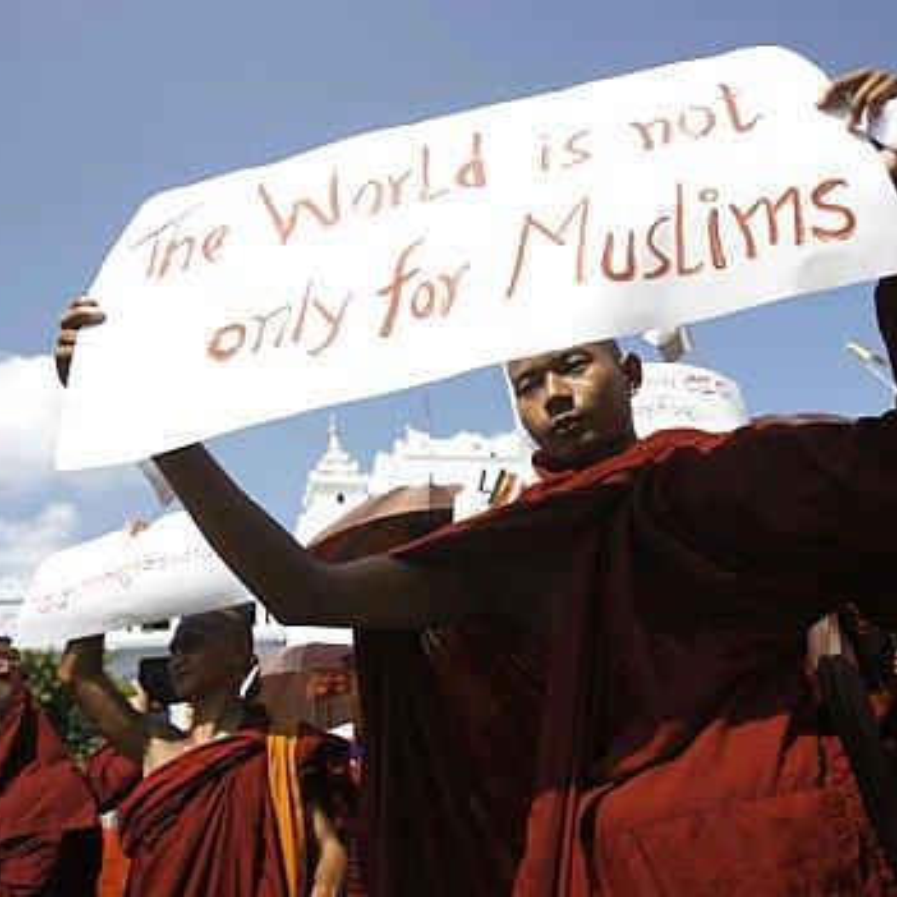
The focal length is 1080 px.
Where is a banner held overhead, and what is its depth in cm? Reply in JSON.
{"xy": [479, 246], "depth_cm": 119.4}
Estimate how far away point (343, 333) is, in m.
1.172
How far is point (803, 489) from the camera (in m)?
1.154
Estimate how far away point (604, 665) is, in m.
1.209
